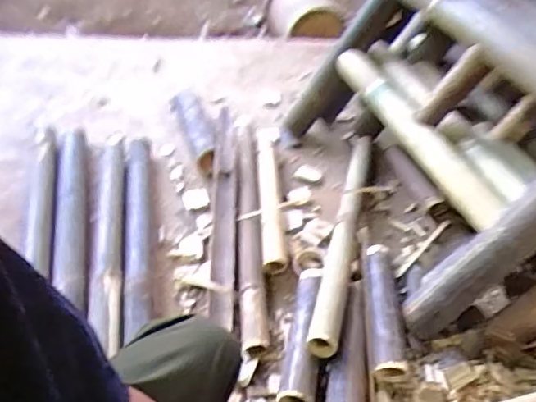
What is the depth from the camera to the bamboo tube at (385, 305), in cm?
92.5
